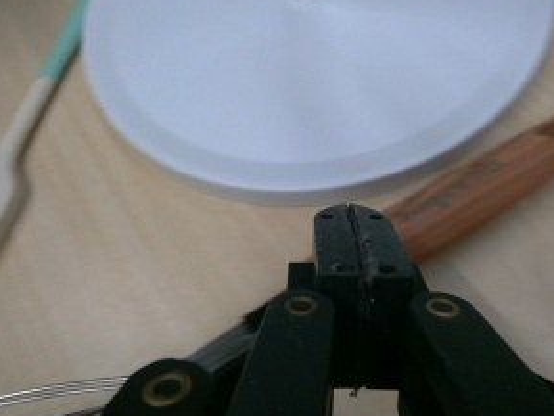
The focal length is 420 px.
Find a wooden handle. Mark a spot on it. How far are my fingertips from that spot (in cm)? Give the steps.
Where the fingertips would meet: pixel (339, 231), depth ≈ 11.2 cm
Wooden handle: pixel (438, 215), depth ≈ 13.4 cm
Ahead = object depth - fingertip depth = 13.4 - 11.2 = 2.2 cm
Right of the fingertips ≈ 3.3 cm
Down from the fingertips ≈ -0.4 cm
Distance = √(ahead² + right² + down²) = √(2.2² + 3.3² + (-0.4)²) = 4.0 cm
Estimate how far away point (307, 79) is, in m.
0.167
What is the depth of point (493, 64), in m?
0.158
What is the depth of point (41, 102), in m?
0.187
